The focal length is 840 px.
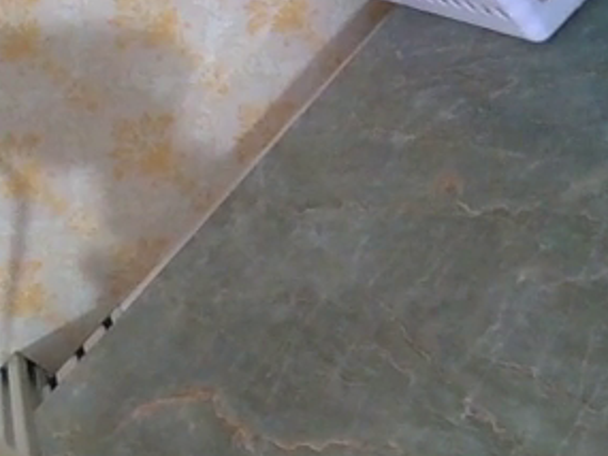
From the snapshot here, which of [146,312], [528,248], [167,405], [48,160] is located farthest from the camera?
[48,160]

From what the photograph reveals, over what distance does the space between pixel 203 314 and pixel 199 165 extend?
0.183 metres

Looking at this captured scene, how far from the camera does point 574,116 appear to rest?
1.181ft

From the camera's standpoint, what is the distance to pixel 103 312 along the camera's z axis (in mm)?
638

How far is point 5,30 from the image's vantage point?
0.540m

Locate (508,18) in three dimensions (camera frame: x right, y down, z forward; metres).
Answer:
(0.097, -0.099, 0.402)

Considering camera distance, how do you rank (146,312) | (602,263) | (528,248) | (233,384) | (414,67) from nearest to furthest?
(602,263), (528,248), (233,384), (414,67), (146,312)

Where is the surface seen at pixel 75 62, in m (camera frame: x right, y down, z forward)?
(-0.155, -0.112, 0.563)

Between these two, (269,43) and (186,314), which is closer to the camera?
(186,314)

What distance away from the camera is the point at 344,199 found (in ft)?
1.455

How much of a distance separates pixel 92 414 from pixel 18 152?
19.7 cm

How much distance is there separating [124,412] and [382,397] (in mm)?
187

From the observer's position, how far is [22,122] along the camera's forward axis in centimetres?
56.5

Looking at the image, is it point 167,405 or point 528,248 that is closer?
point 528,248

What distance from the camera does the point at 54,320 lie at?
0.625m

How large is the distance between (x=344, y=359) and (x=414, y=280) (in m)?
0.046

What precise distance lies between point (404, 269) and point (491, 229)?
0.044 meters

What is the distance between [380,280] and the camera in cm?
38.0

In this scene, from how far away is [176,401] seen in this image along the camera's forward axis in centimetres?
43.2

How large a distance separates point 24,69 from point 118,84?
63 millimetres

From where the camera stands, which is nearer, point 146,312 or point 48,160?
point 146,312

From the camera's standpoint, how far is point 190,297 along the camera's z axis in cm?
48.9

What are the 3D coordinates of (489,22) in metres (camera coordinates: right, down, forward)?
(0.094, -0.104, 0.430)
